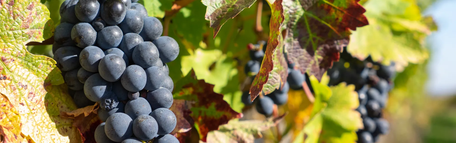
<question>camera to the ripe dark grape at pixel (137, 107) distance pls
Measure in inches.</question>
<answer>I'd say 8.0 inches.</answer>
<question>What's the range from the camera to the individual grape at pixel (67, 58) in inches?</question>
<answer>Looks like 8.3 inches.</answer>
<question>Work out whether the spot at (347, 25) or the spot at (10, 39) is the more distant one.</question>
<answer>The spot at (347, 25), it's more distant.</answer>
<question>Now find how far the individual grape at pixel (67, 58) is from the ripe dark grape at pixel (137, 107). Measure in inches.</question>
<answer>It's about 1.9 inches.</answer>
